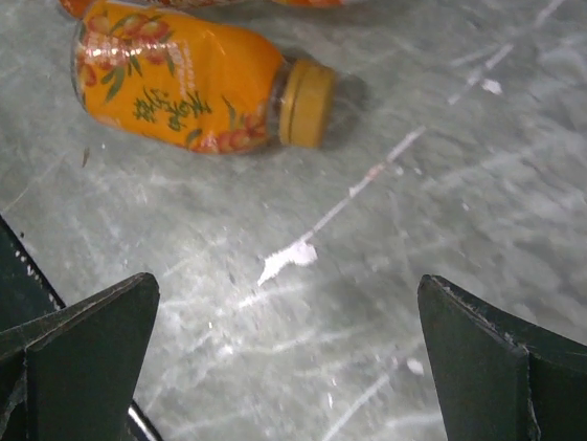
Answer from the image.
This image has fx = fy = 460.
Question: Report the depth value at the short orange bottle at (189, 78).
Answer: 20.2 cm

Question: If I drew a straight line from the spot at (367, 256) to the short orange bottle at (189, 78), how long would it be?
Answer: 11.9 cm

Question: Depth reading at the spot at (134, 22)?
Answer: 19.8 cm

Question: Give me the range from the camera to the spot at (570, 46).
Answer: 21.2 cm

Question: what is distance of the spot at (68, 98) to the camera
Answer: 28.1 cm

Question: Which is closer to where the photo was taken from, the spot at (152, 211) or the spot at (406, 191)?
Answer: the spot at (406, 191)

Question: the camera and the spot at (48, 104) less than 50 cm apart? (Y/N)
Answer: Y

